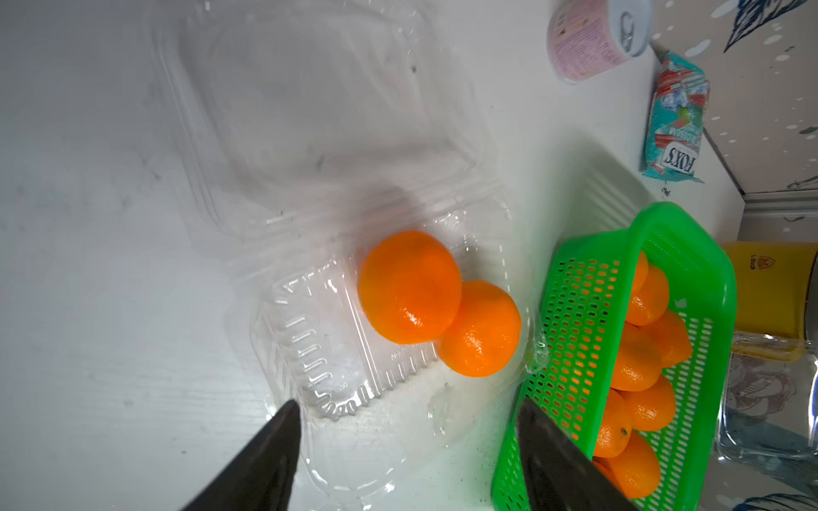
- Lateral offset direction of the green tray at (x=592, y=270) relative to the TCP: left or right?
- right
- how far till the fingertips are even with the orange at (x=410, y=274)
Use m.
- 0.093 metres
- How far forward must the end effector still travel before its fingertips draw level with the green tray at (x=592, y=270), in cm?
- 17.6 centimetres
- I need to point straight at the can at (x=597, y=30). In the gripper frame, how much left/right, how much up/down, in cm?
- right 17.9 centimetres, then up 13.8 centimetres
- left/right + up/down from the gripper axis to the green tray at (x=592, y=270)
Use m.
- right 0.178 metres, then down 0.054 metres
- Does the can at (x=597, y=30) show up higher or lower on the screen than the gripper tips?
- higher
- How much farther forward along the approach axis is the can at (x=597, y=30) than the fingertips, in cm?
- 26.5 centimetres
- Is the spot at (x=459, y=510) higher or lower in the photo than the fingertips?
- lower
